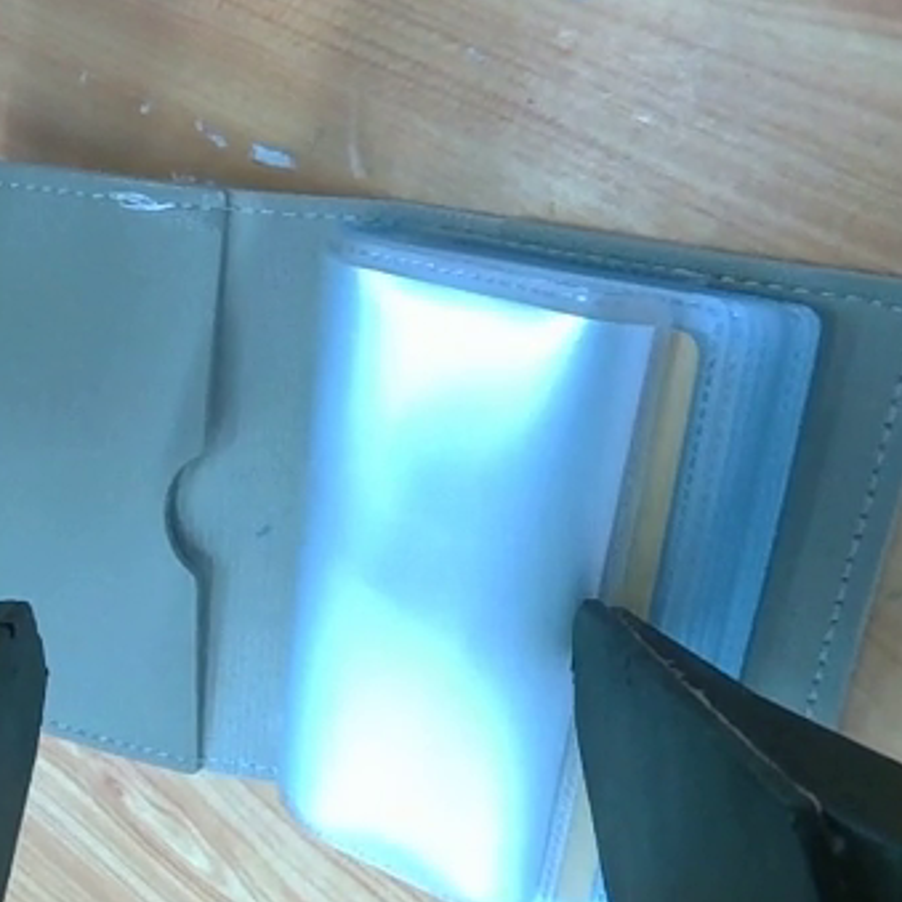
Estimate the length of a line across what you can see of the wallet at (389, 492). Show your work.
True size ≈ 9.8 cm
Edge pixels: (335, 841), (434, 207)
Size in pixels = √((434 − 335)² + (841 − 207)²) = 642 px
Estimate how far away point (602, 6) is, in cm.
14.9
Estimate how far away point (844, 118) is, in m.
0.138
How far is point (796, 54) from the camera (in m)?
0.139
